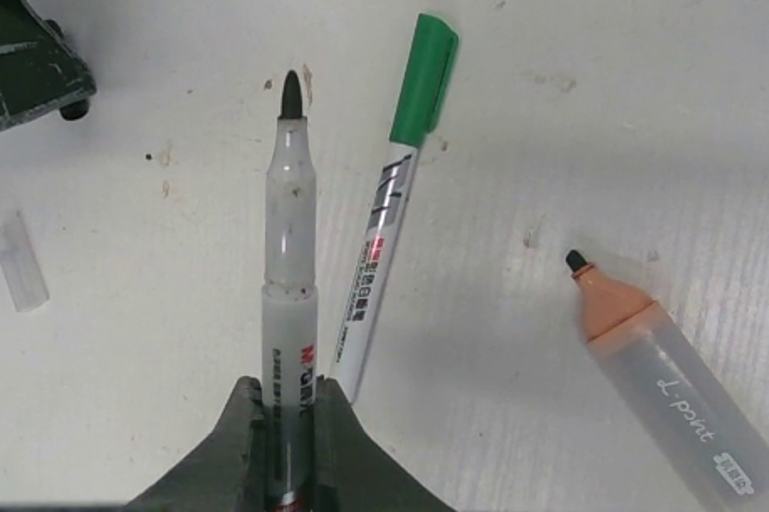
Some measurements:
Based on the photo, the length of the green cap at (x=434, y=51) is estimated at 40 millimeters.
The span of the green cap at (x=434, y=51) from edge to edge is 14 millimeters.
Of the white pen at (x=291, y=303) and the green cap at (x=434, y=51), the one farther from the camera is the green cap.
